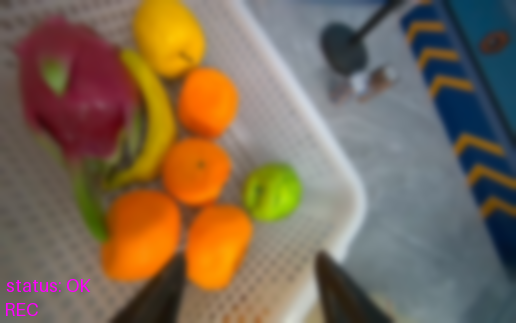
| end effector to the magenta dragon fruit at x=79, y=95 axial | 0.095 m. |
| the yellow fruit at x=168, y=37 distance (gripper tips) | 0.211 m. |
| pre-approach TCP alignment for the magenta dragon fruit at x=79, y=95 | Left by 0.140 m and up by 0.065 m. |
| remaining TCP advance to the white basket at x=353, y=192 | 0.091 m. |
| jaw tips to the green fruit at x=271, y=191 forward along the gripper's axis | 0.096 m. |
